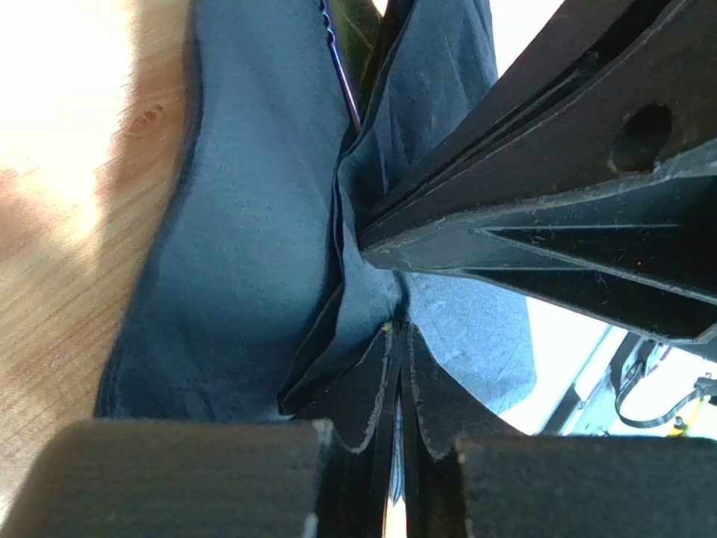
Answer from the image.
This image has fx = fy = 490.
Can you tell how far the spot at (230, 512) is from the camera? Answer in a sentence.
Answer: It's about 3.0 centimeters away.
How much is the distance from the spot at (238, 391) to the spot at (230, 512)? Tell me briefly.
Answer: ~8.7 centimeters
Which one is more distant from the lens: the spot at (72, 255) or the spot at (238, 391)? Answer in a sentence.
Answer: The spot at (238, 391) sits farther back.
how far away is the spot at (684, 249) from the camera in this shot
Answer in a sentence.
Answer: It's 8.3 centimeters away.
